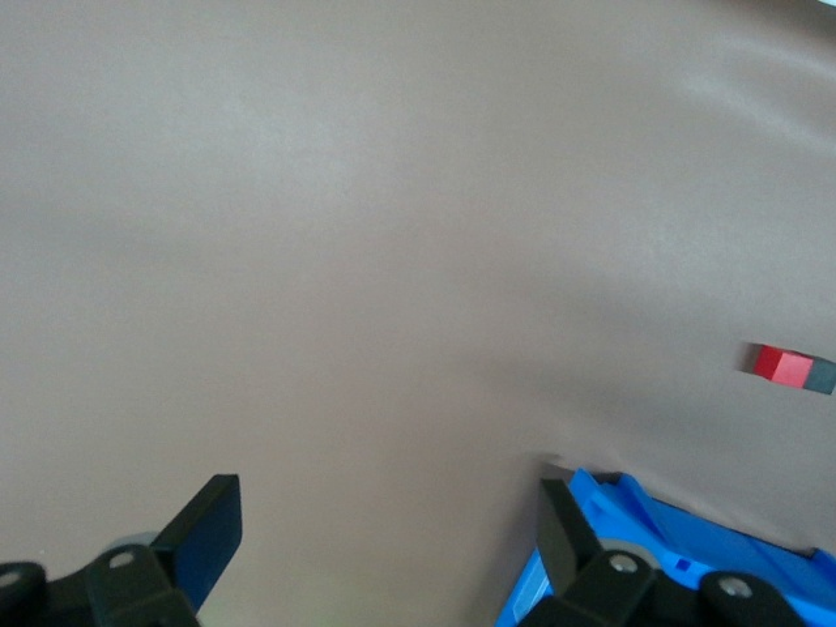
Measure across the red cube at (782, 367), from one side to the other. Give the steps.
Real size ≈ 3.5 cm
Edges: (778, 383), (787, 352)
Size in pixels = sqrt((787 - 778)^2 + (383 - 352)^2) = 32 px
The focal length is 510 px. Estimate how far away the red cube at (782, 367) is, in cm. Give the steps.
Depth = focal length * real size / size in pixels = 510 * 3.5 / 32 = 55.8 cm
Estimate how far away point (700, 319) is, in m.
0.553
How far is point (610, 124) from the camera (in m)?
0.509
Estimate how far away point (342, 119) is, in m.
0.517
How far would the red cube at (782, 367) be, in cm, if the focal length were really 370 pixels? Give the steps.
Depth = focal length * real size / size in pixels = 370 * 3.5 / 32 = 40.5 cm
